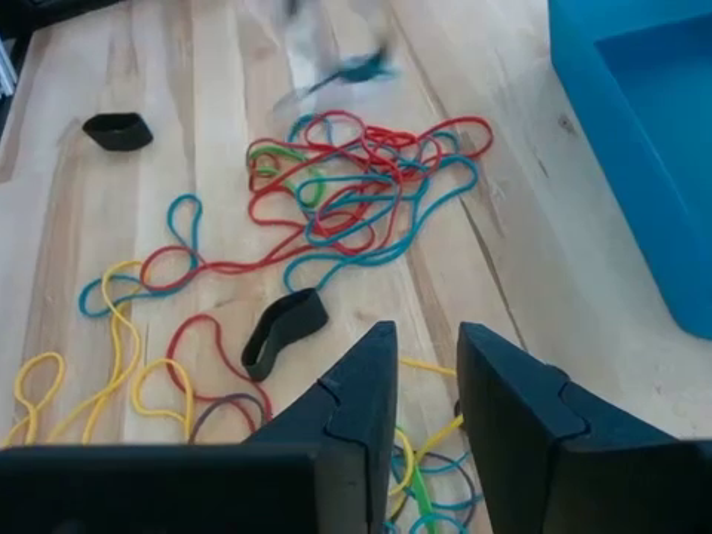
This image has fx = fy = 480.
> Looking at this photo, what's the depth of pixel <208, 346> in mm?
around 290 mm
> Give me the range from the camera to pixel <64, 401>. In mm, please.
around 294 mm
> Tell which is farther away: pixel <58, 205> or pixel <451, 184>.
pixel <58, 205>
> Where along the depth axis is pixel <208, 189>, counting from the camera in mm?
around 358 mm
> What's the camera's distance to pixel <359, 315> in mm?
around 275 mm
